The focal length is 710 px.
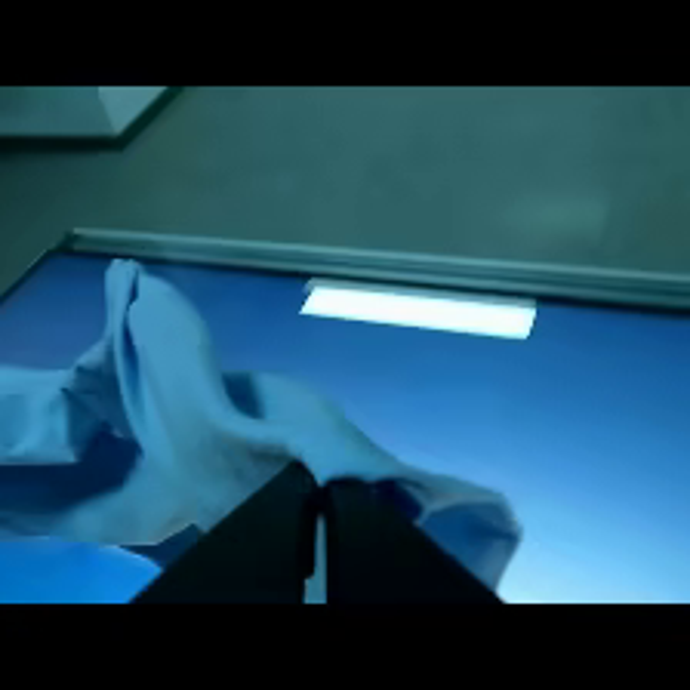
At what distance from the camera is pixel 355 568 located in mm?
111

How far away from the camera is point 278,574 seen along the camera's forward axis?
11.0 centimetres

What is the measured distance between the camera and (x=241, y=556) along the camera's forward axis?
11.2 centimetres

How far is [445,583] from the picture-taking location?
0.104m

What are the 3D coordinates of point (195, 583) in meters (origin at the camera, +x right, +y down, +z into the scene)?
(-0.015, 0.029, 0.103)

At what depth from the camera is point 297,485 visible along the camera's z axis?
146 millimetres

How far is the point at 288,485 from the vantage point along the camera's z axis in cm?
14.6

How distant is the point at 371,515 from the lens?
0.129m

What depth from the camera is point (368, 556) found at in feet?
0.371

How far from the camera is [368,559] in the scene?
0.368ft
